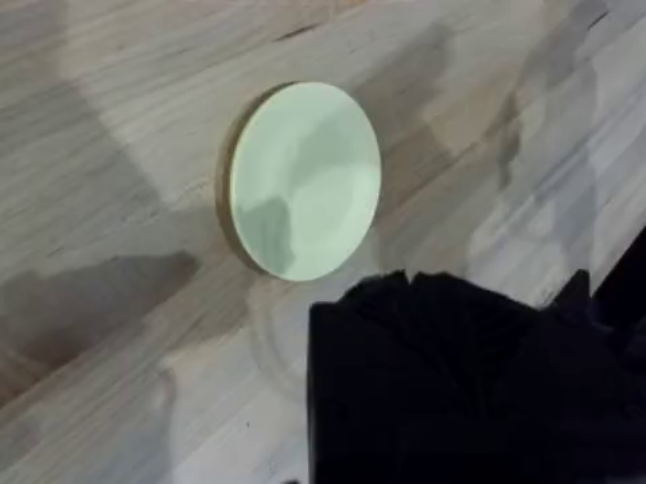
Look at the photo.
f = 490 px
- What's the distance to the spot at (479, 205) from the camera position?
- around 43.4 centimeters
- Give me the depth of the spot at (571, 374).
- around 13.9 centimeters
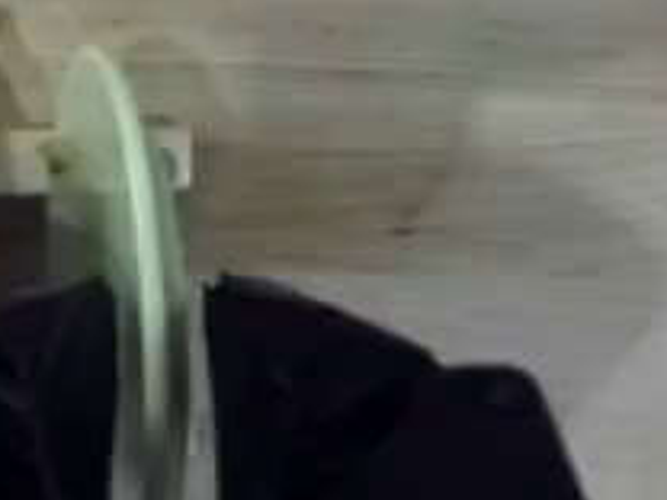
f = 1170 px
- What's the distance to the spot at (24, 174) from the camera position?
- around 27.1 centimeters
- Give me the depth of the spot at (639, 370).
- around 32.9 centimeters
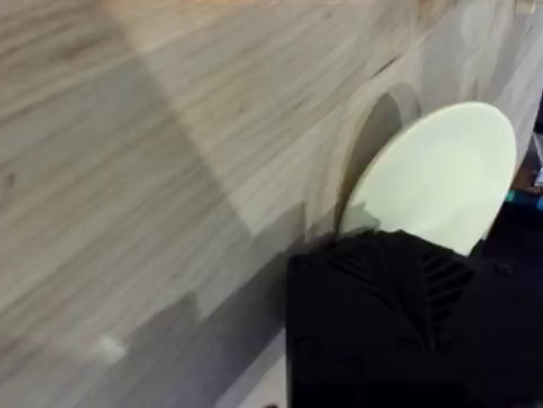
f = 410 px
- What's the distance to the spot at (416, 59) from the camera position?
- around 21.6 centimeters
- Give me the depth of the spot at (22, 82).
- around 7.2 centimeters
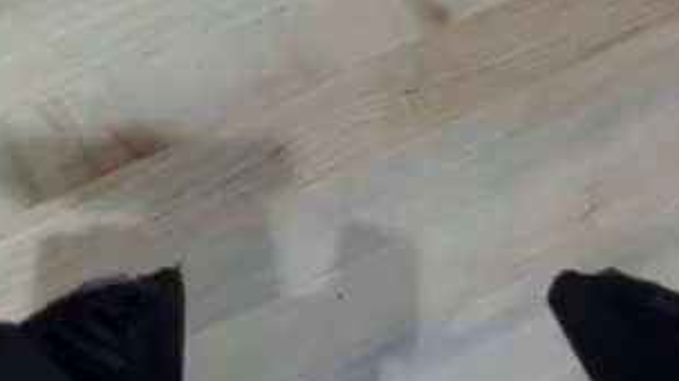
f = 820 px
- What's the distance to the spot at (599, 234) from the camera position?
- around 46.9 centimeters
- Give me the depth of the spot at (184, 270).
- around 40.2 centimeters
